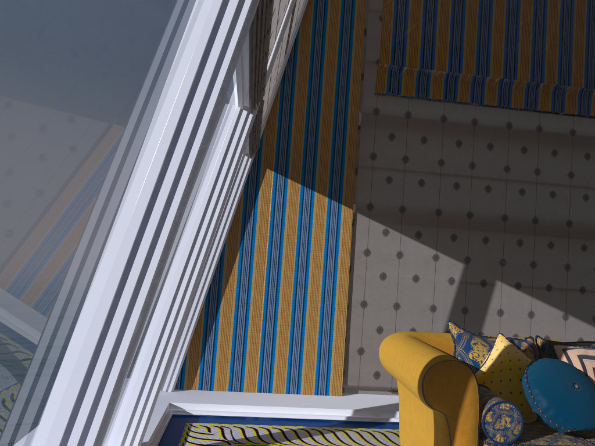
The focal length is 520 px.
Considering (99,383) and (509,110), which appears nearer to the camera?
(99,383)

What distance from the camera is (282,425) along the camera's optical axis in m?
3.95

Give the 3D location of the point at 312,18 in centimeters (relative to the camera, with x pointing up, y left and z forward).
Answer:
(196, -3, 480)

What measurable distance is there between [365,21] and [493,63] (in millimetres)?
1275

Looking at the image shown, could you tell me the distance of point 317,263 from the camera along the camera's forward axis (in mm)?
4672

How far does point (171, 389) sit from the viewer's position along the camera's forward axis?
4.37 metres

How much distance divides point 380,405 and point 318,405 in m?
0.55

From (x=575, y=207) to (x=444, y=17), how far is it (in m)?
2.23

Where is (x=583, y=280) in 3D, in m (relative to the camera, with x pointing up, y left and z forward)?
(-0.51, -2.66, 4.99)

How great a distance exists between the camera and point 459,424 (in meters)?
2.59

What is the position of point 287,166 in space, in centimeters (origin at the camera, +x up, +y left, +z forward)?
(57, 19, 469)

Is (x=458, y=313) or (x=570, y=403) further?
(x=458, y=313)

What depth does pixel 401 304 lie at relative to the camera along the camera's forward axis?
4774 mm

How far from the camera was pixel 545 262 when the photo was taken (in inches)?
195

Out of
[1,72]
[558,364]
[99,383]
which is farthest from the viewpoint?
[1,72]

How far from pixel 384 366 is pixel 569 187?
291cm

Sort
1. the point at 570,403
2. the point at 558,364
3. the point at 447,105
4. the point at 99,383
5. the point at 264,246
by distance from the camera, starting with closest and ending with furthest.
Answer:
1. the point at 99,383
2. the point at 570,403
3. the point at 558,364
4. the point at 264,246
5. the point at 447,105

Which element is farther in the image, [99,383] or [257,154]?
[257,154]

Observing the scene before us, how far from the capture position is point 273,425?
3.98 meters

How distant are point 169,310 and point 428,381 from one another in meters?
1.51

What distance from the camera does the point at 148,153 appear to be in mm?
5589

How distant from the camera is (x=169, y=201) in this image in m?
1.59

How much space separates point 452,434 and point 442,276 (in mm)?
2368
